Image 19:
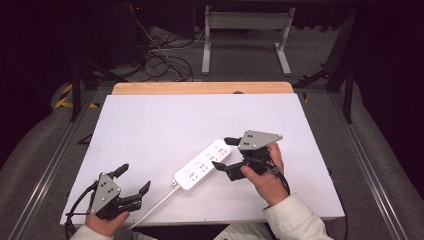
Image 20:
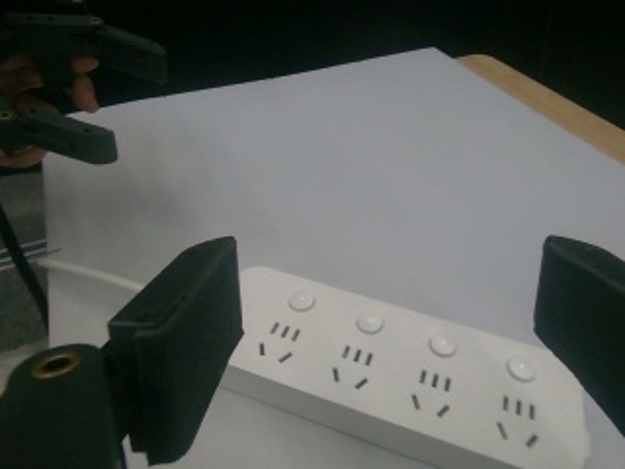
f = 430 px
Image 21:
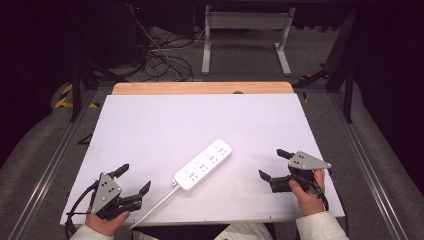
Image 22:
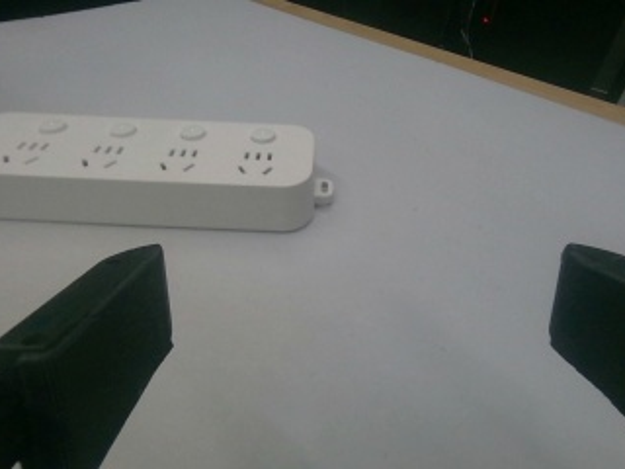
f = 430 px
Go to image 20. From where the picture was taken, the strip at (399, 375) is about 21.8 centimeters away.
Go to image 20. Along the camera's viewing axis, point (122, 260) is 31.9 centimeters out.
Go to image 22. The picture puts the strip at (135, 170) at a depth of 22.2 centimeters.
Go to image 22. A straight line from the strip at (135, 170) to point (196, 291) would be 7.4 centimeters long.
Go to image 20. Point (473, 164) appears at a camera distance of 40.1 centimeters.
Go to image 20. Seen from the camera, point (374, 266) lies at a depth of 31.2 centimeters.
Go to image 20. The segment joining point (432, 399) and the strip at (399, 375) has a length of 2.0 centimeters.
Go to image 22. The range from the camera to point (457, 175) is 29.4 centimeters.
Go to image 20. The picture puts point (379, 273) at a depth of 30.8 centimeters.
